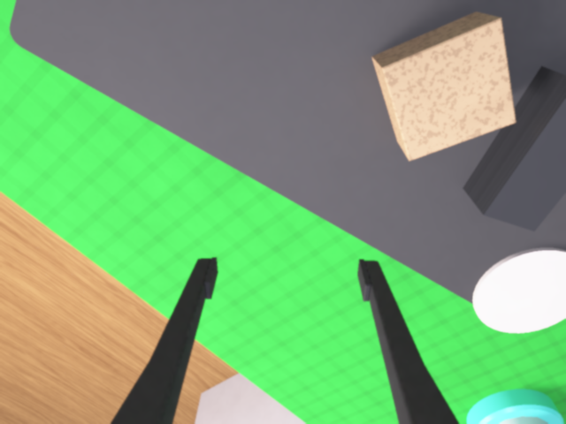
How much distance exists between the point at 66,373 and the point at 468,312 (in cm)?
176.5

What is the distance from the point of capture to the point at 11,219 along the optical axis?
126.9 cm

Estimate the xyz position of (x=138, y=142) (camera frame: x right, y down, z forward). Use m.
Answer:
(-0.101, -0.049, 0.282)

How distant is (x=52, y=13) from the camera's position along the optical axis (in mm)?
241

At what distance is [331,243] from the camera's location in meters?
0.324

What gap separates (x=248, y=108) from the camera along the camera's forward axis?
268 millimetres

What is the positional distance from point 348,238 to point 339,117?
0.099 meters

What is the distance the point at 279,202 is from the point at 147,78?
12.5cm

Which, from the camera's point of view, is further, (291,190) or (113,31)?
(291,190)

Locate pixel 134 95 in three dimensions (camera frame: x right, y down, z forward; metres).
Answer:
(-0.097, -0.076, 0.265)

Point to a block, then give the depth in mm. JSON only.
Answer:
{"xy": [526, 158], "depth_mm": 242}

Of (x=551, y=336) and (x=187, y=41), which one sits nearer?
(x=187, y=41)

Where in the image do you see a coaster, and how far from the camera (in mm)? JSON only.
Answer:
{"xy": [523, 291], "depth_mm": 340}

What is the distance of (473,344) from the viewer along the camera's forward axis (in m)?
0.380

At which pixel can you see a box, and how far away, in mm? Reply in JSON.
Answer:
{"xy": [447, 85], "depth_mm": 224}

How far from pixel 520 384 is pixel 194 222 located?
365mm

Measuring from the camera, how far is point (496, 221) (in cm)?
30.9

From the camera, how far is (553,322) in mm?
358

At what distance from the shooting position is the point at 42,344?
157.0 cm

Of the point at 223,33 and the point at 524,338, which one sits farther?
the point at 524,338
